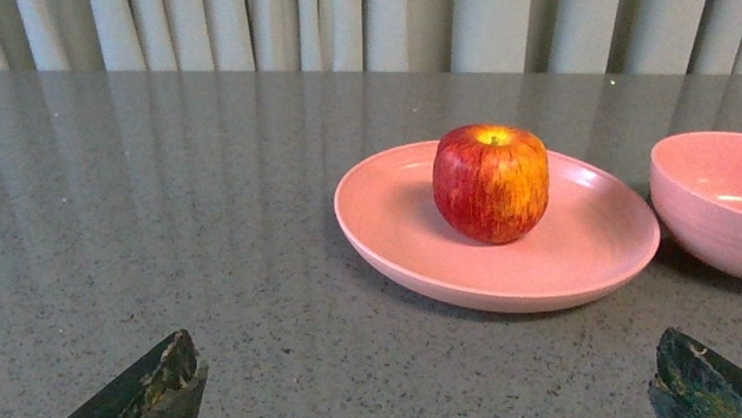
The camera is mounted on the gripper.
Input: Please report the offset of the apple from the fingertips as a signed x, y, z triple in millimeters along the camera axes x right, y down, z forward.
Output: (60, -50, 202)
